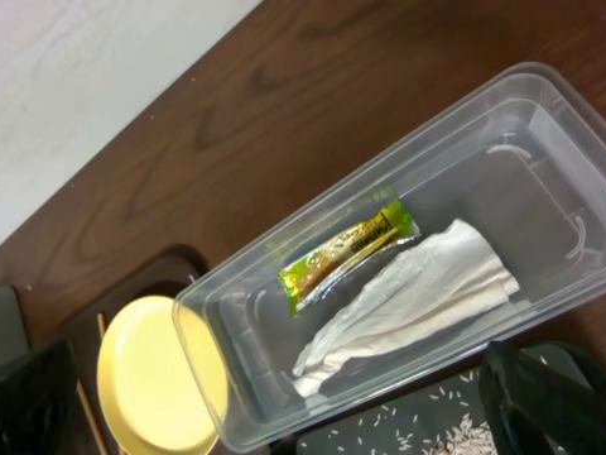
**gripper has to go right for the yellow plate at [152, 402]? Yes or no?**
No.

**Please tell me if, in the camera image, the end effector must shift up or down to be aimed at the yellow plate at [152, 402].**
Down.

